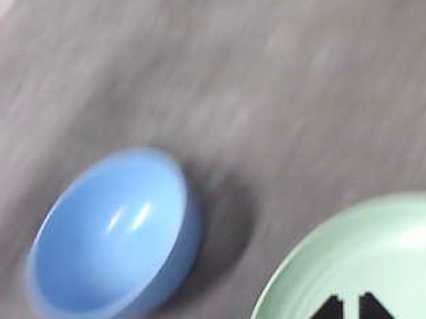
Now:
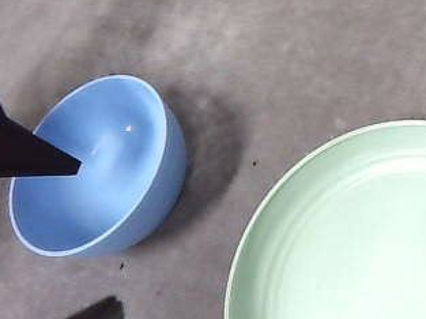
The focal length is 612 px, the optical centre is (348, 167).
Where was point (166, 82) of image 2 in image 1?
[181, 160]
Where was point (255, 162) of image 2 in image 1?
[266, 235]
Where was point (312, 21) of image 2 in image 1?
[321, 105]
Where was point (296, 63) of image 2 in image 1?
[306, 143]
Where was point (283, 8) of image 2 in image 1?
[294, 94]
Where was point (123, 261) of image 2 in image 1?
out of view
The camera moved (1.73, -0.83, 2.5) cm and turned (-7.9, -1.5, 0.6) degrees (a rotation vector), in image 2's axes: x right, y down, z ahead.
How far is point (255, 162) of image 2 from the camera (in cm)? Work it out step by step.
Same point in image 1: (266, 235)
Lens distortion: small
With the camera's turn undone = (266, 235) rotated by (7.9, 1.5, -0.6) degrees = (283, 151)
Shift in x = 283 - 255 = 28 px
Pixels from centre = 283 - 348 = -65 px
Depth = (focal length * move right - pixels from centre * move ahead) / shift = (612 * 1.73 - (-65) * 2.5) / 28 = (1058.76 - (-162.5)) / 28 = 1221.26 / 28 = 43.6 cm
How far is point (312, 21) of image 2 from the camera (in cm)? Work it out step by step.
Same point in image 1: (321, 105)
Lens distortion: small
With the camera's turn undone = (321, 105) rotated by (7.9, 1.5, -0.6) degrees = (335, 18)
Shift in x = 335 - 312 = 23 px
Pixels from centre = 335 - 348 = -13 px
Depth = (focal length * move right - pixels from centre * move ahead) / shift = (612 * 1.73 - (-13) * 2.5) / 23 = (1058.76 - (-32.5)) / 23 = 1091.26 / 23 = 47.4 cm
